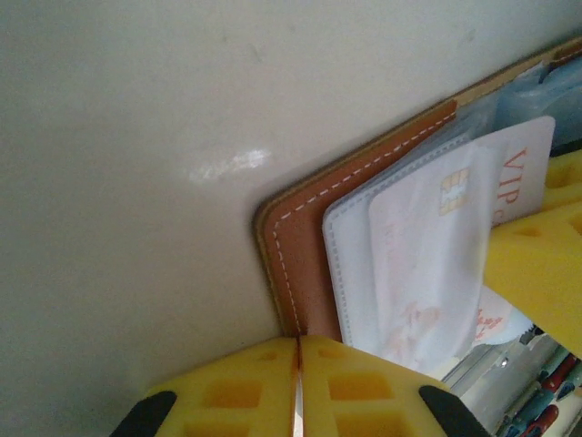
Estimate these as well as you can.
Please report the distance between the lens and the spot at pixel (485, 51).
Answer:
About 3.4 inches.
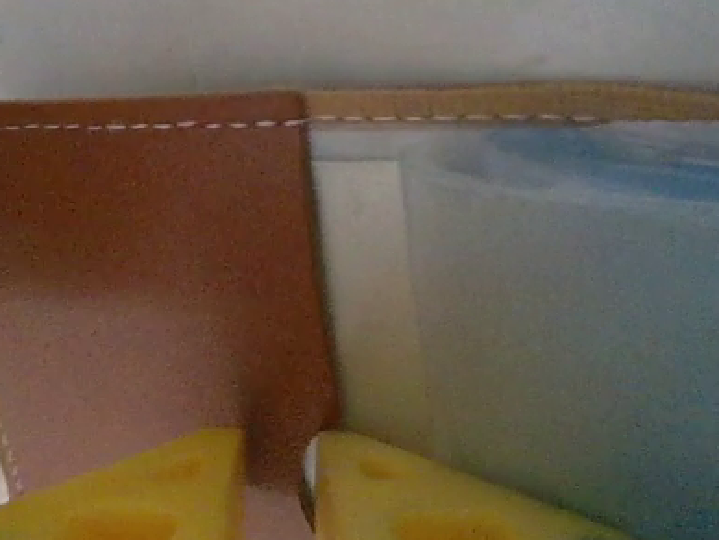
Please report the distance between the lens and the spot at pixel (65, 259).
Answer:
About 3.6 inches.
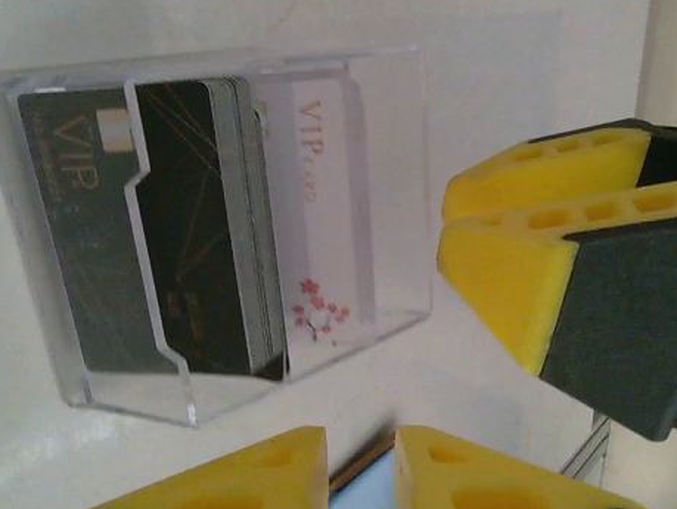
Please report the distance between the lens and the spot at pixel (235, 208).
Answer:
About 6.2 inches.
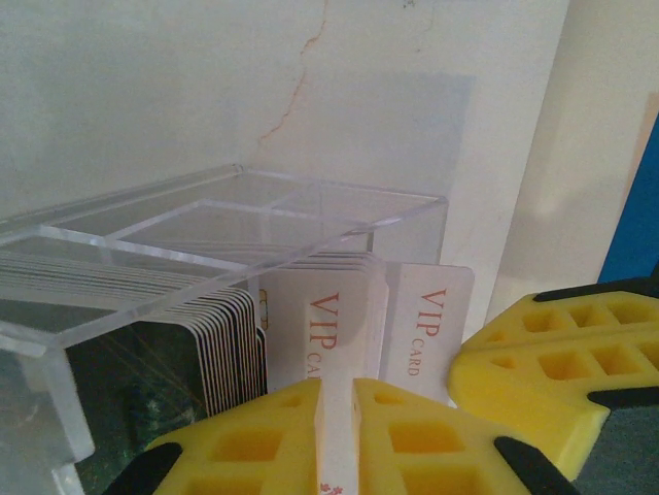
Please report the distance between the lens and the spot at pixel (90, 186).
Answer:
About 3.8 inches.
